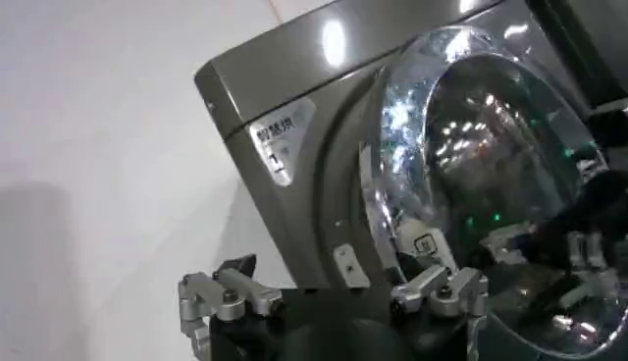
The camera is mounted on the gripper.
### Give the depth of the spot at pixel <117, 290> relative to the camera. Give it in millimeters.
Close to 1191 millimeters.

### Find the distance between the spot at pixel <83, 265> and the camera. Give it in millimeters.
It's 1191 millimeters away.

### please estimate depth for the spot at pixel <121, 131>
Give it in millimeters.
The spot at pixel <121, 131> sits about 1307 millimeters away.

